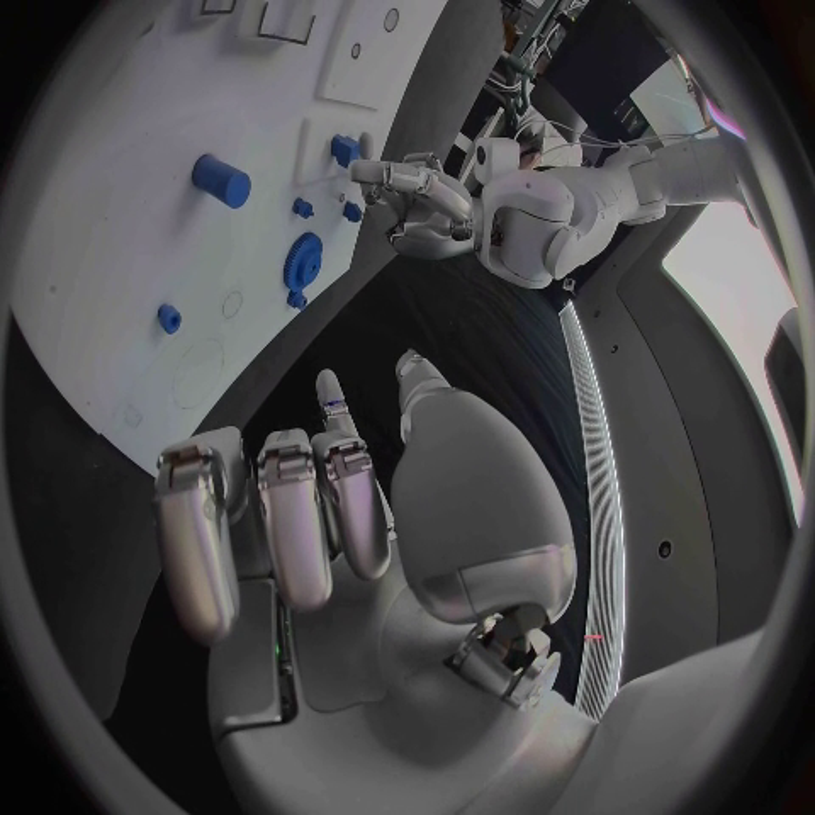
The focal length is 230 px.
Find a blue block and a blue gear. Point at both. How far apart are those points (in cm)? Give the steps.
Blue block: pixel (233, 187), depth ≈ 7.4 cm
Blue gear: pixel (304, 262), depth ≈ 22.9 cm
Gap in the image plane ≈ 5.5 cm
Depth gap = 22.9 − 7.4 = 15.5 cm
Straight-line distance = √(gap in the image plane² + depth gap²) = √(5.5² + 15.5²) = 16.4 cm
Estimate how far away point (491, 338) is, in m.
1.299
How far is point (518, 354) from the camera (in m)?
1.388
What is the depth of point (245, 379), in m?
0.265
